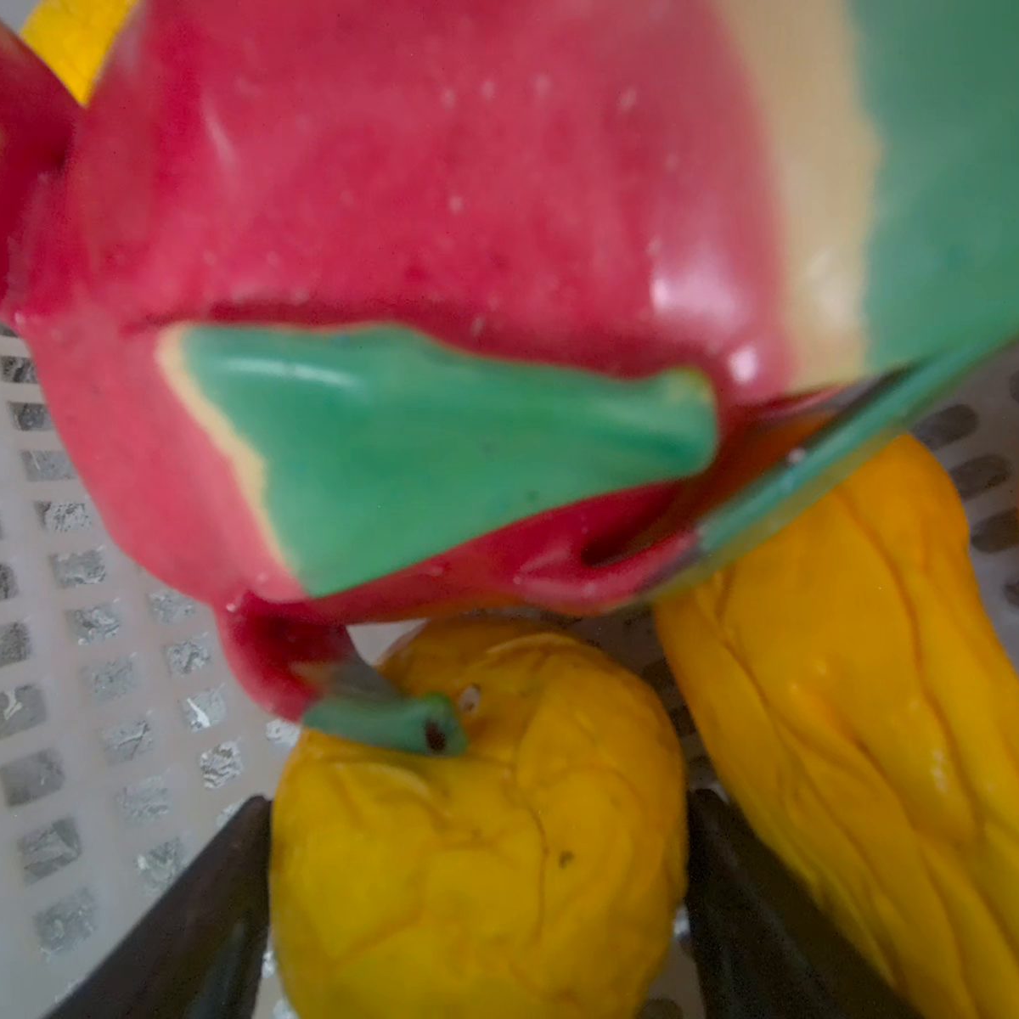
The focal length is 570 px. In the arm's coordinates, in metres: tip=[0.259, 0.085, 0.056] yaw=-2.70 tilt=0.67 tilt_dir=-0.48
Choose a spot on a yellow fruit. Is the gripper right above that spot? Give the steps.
Yellow fruit: at (473, 839)
Where the gripper would land: (467, 825)
Error right in the image ≈ 0.011 m
Error up in the image ≈ 0.010 m (measured in the arm's xy plane; from this camera angle, the point appears below the landing spot)
Image right, in the arm's axes = (cos(yaw), sin(yaw)) = (cos(-2.70), sin(-2.70)) = (-0.904, -0.427)
Image up, in the arm's axes = (-sin(yaw), cos(yaw)) = (0.427, -0.904)
Move = error right × image right + error up × image up = 0.011 × (-0.904, -0.427) + 0.010 × (0.427, -0.904) = (-0.006, -0.014) m
New position = tip + move = (0.259, 0.085) + (-0.006, -0.014) = (0.253, 0.071) m
Distance to move = √((-0.006)² + (-0.014)²) = 0.015 m
Lined up (within 0.02 m)? 0.015 < 0.02, so yes
